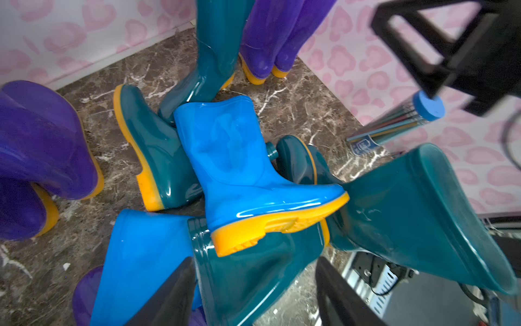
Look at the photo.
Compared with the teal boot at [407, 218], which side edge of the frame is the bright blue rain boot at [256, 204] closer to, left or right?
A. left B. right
A
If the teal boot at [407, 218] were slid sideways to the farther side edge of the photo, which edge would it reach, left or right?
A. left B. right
A
